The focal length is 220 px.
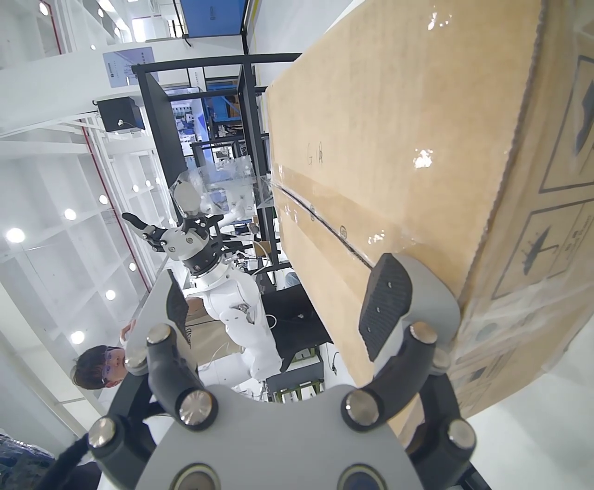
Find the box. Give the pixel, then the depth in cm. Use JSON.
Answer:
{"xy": [395, 138], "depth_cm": 8.4}

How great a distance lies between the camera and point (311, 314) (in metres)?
1.076

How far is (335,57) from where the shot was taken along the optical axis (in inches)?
4.22

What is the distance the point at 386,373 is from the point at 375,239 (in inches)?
2.56

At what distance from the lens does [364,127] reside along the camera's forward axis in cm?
10.0

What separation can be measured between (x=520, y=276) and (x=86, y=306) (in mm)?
4333

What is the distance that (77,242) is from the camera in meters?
3.137

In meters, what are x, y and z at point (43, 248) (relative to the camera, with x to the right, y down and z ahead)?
(-3.046, 0.003, 2.608)

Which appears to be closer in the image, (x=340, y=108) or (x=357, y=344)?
(x=340, y=108)

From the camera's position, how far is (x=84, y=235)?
3292 millimetres

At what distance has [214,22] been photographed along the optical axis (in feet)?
9.577

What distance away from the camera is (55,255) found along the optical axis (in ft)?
9.060

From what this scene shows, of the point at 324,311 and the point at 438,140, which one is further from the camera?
the point at 324,311

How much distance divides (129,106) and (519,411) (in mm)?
4240

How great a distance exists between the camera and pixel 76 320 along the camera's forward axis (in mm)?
2902

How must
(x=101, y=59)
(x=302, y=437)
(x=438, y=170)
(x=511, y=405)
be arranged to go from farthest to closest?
(x=101, y=59) → (x=511, y=405) → (x=438, y=170) → (x=302, y=437)

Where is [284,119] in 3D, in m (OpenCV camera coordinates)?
(-0.005, -0.123, 0.212)

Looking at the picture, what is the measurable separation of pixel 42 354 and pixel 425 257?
138.35 inches
